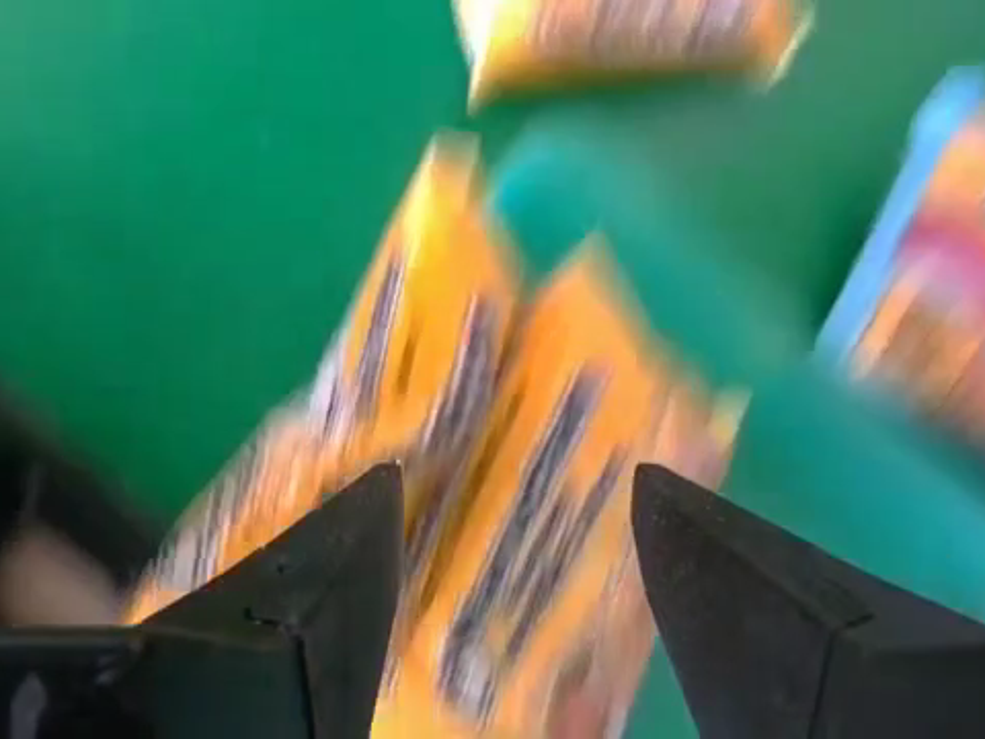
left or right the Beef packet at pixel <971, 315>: Right.
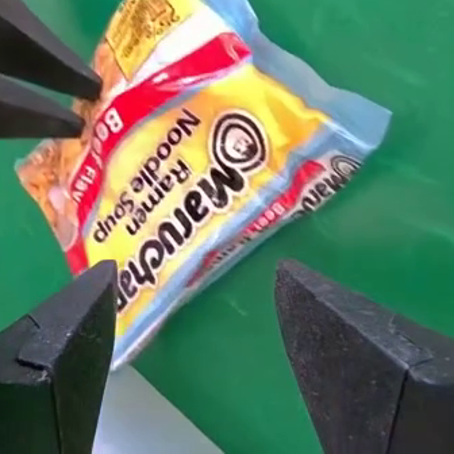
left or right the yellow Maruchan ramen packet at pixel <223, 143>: Right.
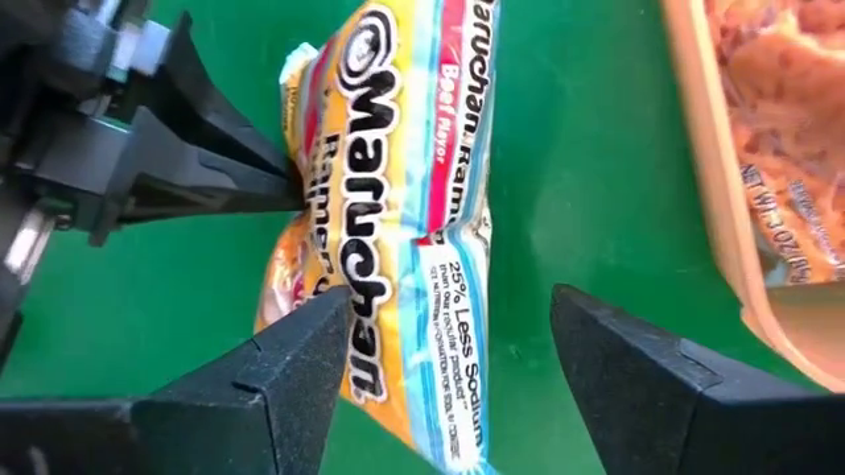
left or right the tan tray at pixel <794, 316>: Right.
